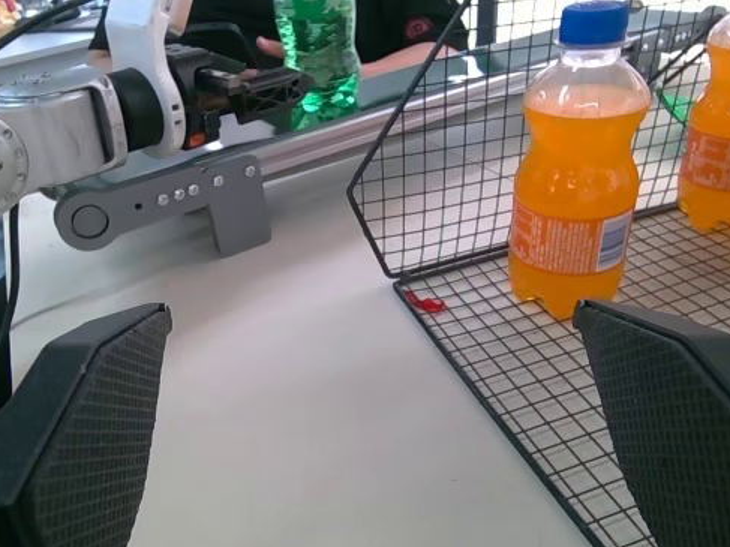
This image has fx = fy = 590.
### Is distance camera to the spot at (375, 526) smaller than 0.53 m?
yes

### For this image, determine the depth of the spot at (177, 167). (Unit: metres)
0.389

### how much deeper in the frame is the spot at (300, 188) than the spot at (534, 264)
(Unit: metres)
0.206

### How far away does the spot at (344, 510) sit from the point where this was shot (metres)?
0.245

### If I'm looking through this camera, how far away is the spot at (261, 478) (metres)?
0.261

